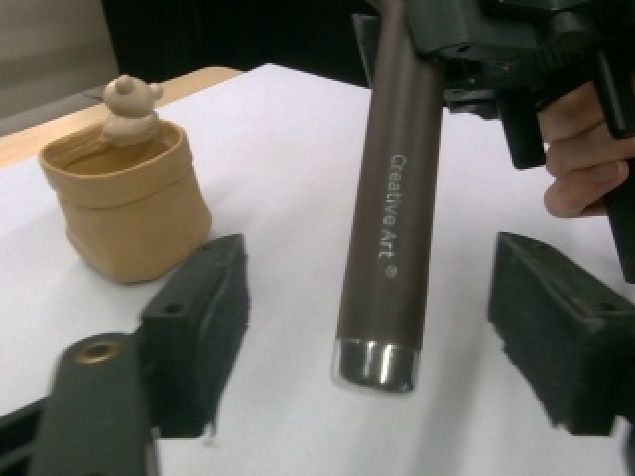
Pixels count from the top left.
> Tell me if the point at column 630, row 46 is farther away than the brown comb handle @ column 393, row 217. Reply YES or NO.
YES
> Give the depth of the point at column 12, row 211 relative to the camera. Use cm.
~31.2 centimeters
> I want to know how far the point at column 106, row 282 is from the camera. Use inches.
~10.3 inches
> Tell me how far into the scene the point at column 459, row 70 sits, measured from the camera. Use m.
~0.120 meters
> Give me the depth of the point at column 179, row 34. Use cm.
~120.9 centimeters
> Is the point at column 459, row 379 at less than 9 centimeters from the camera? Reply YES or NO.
NO
